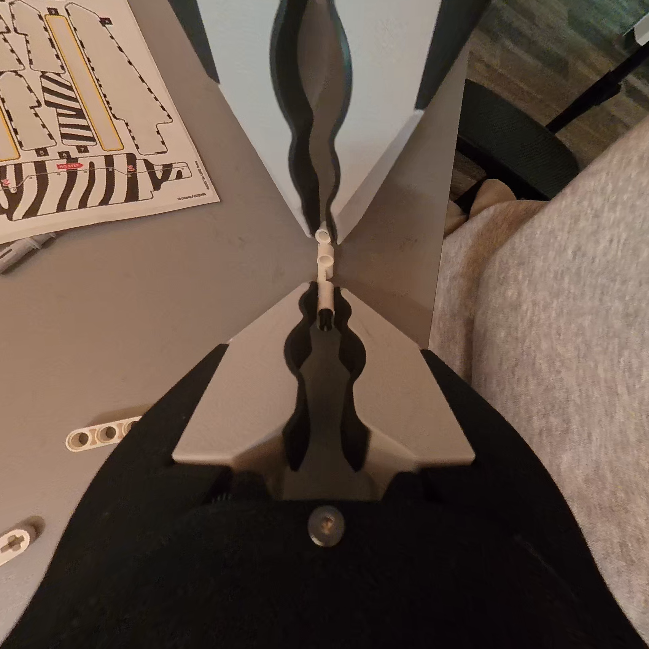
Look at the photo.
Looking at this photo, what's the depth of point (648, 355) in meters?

Estimated at 0.121 m.

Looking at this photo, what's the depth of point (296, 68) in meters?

Estimated at 0.095 m.

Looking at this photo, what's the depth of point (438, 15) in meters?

Estimated at 0.066 m.

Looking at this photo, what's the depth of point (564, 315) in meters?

Estimated at 0.144 m.

